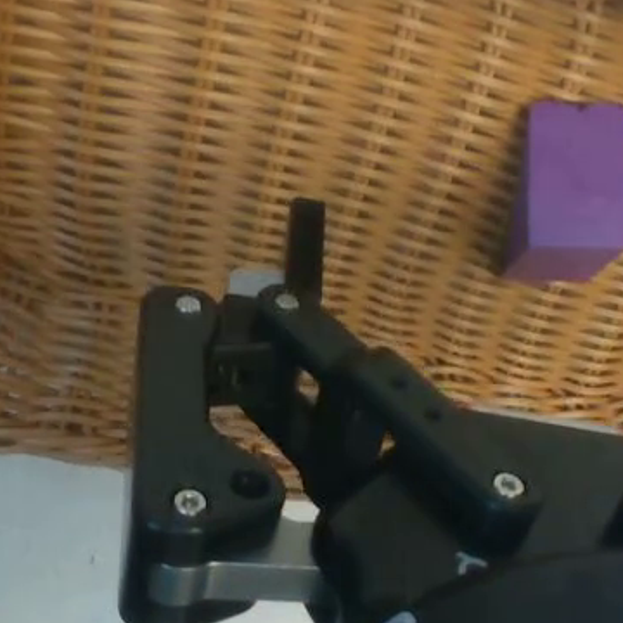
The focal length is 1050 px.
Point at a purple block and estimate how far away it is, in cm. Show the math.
Position in the image: (573, 208)
Opposite edges: (563, 279), (590, 107)
Size in the image = sqrt((590 - 563)^2 + (279 - 107)^2) = 174 px
Real size: about 5.3 cm
Depth = focal length * real size / size in the image = 1050 * 5.3 / 174 = 32.0 cm
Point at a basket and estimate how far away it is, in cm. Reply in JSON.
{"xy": [23, 154], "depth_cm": 30.5}
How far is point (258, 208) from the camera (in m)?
0.319
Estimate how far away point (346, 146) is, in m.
0.307
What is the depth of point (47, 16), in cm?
28.0
